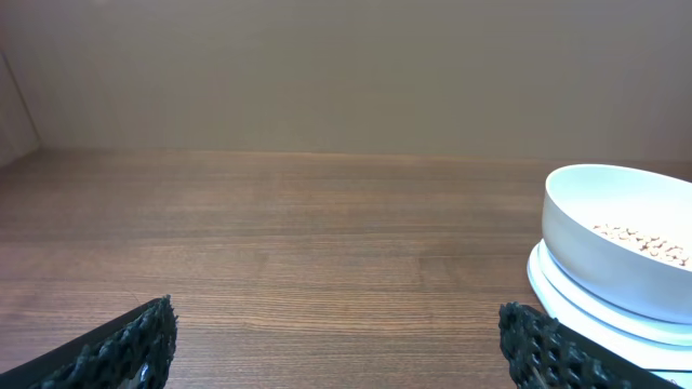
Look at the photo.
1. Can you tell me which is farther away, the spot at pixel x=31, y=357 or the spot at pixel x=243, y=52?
The spot at pixel x=243, y=52.
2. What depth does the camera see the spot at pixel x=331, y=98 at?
Approximately 22.7 inches.
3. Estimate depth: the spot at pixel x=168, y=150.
Approximately 23.8 inches.
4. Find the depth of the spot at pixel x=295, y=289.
Approximately 13.2 inches.
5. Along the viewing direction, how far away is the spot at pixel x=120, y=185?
Approximately 19.5 inches.
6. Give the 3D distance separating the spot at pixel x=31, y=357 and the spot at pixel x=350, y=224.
Approximately 12.1 inches.
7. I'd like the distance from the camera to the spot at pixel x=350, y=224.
Approximately 17.0 inches.
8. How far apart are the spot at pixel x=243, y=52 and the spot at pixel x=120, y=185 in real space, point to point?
Approximately 10.5 inches.
